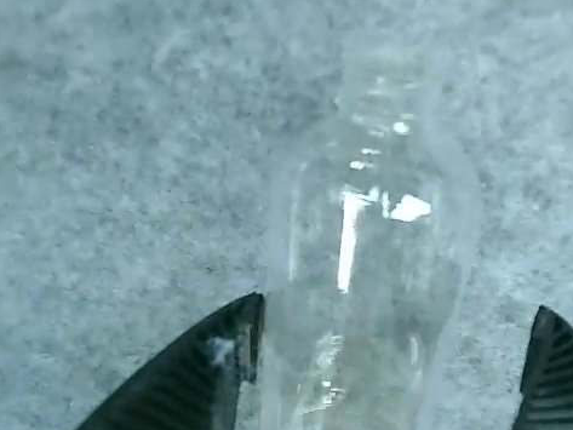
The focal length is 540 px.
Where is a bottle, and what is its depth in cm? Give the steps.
Location: (374, 204)
Opposite edges: (269, 263), (467, 277)
Apparent size = sqrt((467 - 269)**2 + (277 - 263)**2) = 198 px
Actual size ~ 5.0 cm
Depth = focal length * actual size / apparent size = 540 * 5.0 / 198 = 13.6 cm
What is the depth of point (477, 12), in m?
0.110
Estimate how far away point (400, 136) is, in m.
0.122
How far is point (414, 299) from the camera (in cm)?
13.6
